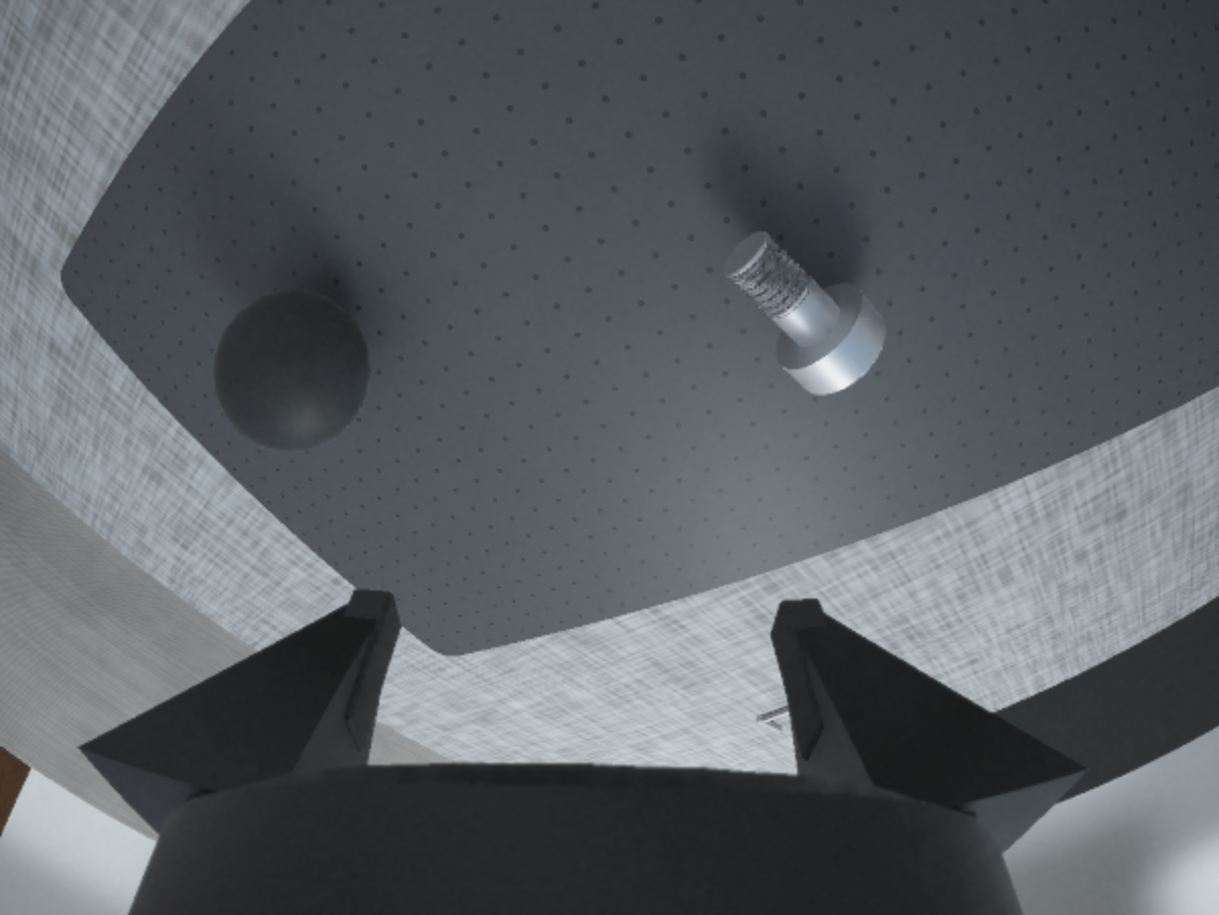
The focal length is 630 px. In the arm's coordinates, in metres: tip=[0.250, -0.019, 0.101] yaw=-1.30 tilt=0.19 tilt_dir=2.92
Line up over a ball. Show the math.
Ball: at (291, 370)
Spot straight below the gripper: (627, 299)
Gap right in the image ≈ -0.087 m
Gap up in the image ≈ -0.003 m
Image right, in the arm's axes = (cos(yaw), sin(yaw)) = (cos(-1.30), sin(-1.30)) = (0.267, -0.964)
Image up, in the arm's axes = (-sin(yaw), cos(yaw)) = (0.964, 0.267)
Move = gap right × image right + gap up × image up = -0.087 × (0.267, -0.964) + (-0.003) × (0.964, 0.267) = (-0.026, 0.083) m
New position = tip + move = (0.250, -0.019) + (-0.026, 0.083) = (0.224, 0.064) m
Distance to move = √((-0.026)² + 0.083²) = 0.087 m
Lined up before the move (within 0.02 m)? 0.087 ≥ 0.02, so no
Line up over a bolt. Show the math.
Bolt: at (808, 317)
Spot straight below the gripper: (627, 299)
Gap right in the image ≈ 0.047 m
Gap up in the image ≈ 0.011 m (measured in the arm's xy plane; from this camera angle, the point appears below the landing spot)
Image right, in the arm's axes = (cos(yaw), sin(yaw)) = (cos(-1.30), sin(-1.30)) = (0.267, -0.964)
Image up, in the arm's axes = (-sin(yaw), cos(yaw)) = (0.964, 0.267)
Move = gap right × image right + gap up × image up = 0.047 × (0.267, -0.964) + 0.011 × (0.964, 0.267) = (0.023, -0.042) m
New position = tip + move = (0.250, -0.019) + (0.023, -0.042) = (0.273, -0.061) m
Distance to move = √(0.023² + (-0.042)²) = 0.048 m
Lined up before the move (within 0.02 m)? 0.048 ≥ 0.02, so no
